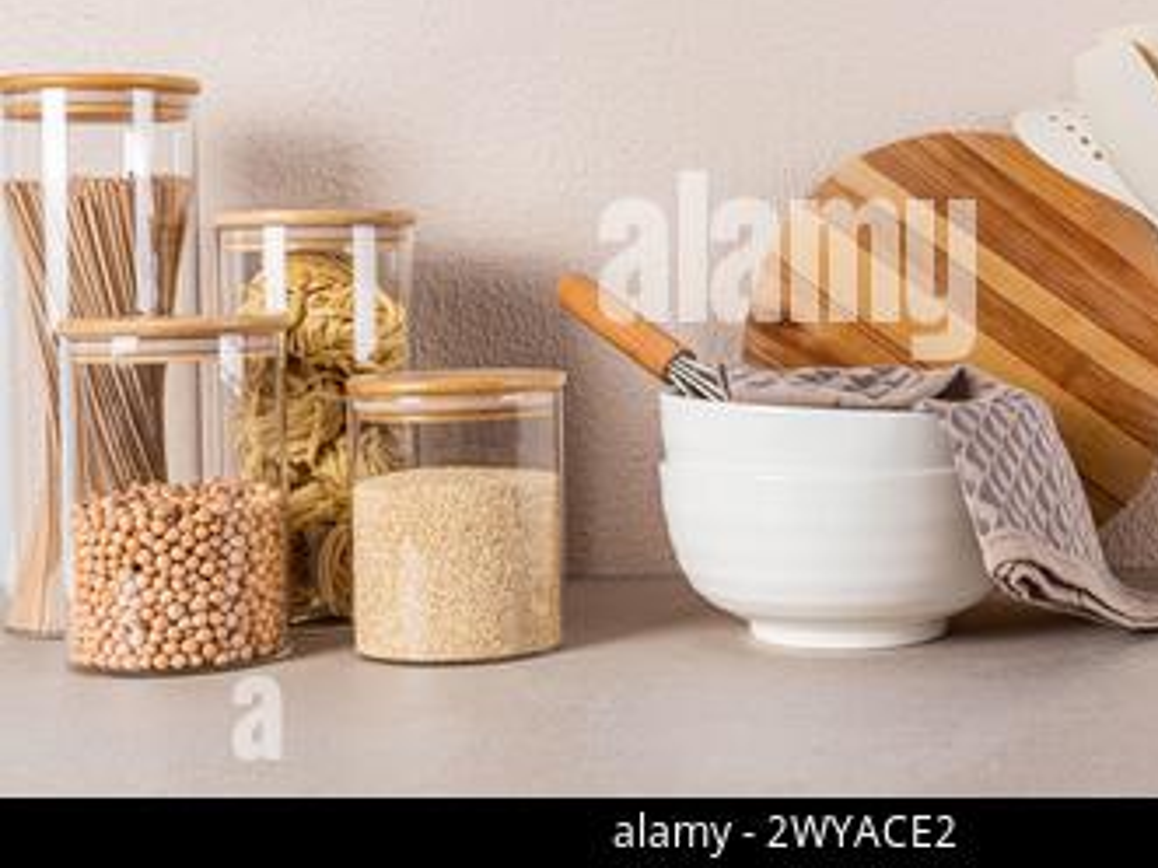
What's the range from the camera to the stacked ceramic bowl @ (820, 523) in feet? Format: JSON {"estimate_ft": 4.3}
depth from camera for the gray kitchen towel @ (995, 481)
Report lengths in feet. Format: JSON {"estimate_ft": 4.3}
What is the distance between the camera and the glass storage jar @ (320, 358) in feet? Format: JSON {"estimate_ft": 4.7}
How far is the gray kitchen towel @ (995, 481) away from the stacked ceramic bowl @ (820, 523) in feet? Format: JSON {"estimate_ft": 0.3}
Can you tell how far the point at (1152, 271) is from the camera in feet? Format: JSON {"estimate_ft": 5.0}
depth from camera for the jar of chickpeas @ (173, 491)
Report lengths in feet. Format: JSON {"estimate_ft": 4.4}
